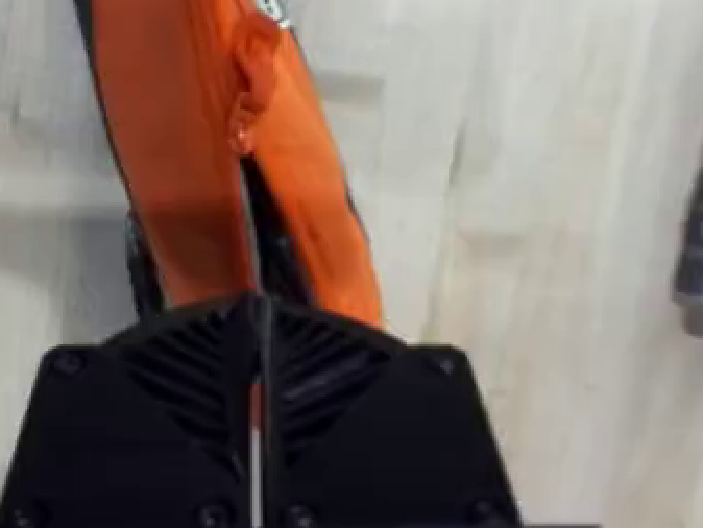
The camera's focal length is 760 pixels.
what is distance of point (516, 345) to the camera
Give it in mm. 417 millimeters from the camera.
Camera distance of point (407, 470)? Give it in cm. Roughly 14.3 centimeters from the viewpoint.
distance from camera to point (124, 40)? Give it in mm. Roughly 286 millimeters.
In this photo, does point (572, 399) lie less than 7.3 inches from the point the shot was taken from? no
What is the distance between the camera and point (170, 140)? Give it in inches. That's 11.0 inches.
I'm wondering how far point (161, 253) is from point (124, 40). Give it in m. It's about 0.085 meters.
